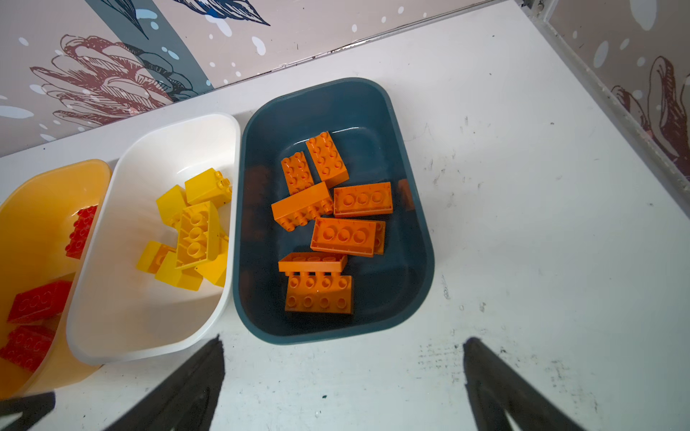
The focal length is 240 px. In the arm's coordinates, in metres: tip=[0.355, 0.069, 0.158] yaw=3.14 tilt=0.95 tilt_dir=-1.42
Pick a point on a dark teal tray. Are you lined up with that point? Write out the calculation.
Dark teal tray: pixel (346, 106)
Spot straight below the gripper: (378, 347)
Error right in the picture ≈ -0.020 m
Error up in the picture ≈ 0.243 m
Picture right, in the arm's axes = (cos(yaw), sin(yaw)) = (cos(3.14), sin(3.14)) = (-1.000, 0.002)
Picture up, in the arm's axes = (-sin(yaw), cos(yaw)) = (-0.002, -1.000)
Move = error right · picture right + error up · picture up = -0.020 · (-1.000, 0.002) + 0.243 · (-0.002, -1.000) = (0.020, -0.243) m
Target = tip + move = (0.355, 0.069) + (0.020, -0.243) = (0.375, -0.174) m
Length of the move = √(0.020² + (-0.243)²) = 0.244 m
Lined up (within 0.02 m)? 0.244 ≥ 0.02, so no
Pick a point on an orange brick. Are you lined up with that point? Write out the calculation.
Orange brick: pixel (331, 169)
Spot straight below the gripper: (378, 347)
Error right in the picture ≈ -0.041 m
Error up in the picture ≈ 0.172 m
Picture right, in the arm's axes = (cos(yaw), sin(yaw)) = (cos(3.14), sin(3.14)) = (-1.000, 0.002)
Picture up, in the arm's axes = (-sin(yaw), cos(yaw)) = (-0.002, -1.000)
Move = error right · picture right + error up · picture up = -0.041 · (-1.000, 0.002) + 0.172 · (-0.002, -1.000) = (0.041, -0.172) m
Target = tip + move = (0.355, 0.069) + (0.041, -0.172) = (0.396, -0.103) m
Length of the move = √(0.041² + (-0.172)²) = 0.177 m
Lined up (within 0.02 m)? 0.177 ≥ 0.02, so no
